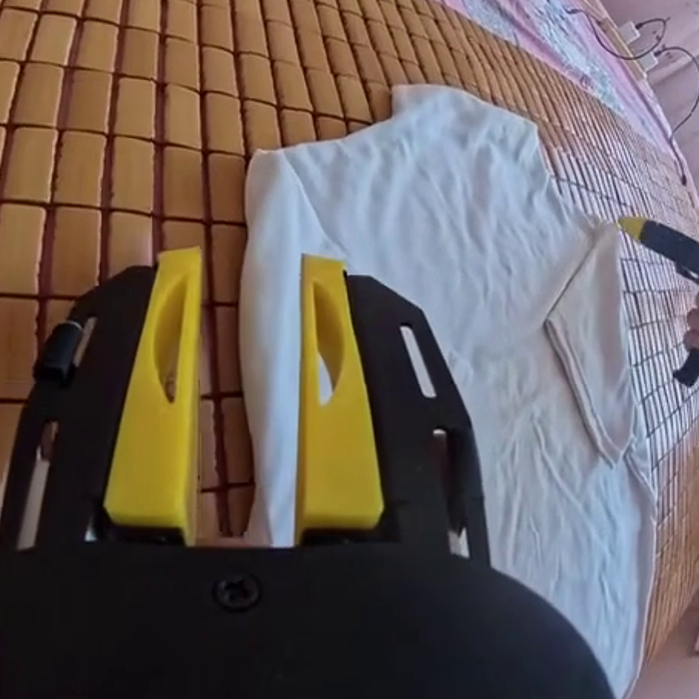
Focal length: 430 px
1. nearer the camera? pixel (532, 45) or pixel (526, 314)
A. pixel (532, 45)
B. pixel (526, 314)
B. pixel (526, 314)
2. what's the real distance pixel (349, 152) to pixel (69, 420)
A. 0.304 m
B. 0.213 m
B. 0.213 m
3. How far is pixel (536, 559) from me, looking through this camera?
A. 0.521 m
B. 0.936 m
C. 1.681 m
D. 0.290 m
D. 0.290 m
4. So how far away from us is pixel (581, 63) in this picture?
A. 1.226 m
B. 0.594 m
B. 0.594 m
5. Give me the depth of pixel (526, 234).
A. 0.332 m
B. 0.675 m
A. 0.332 m
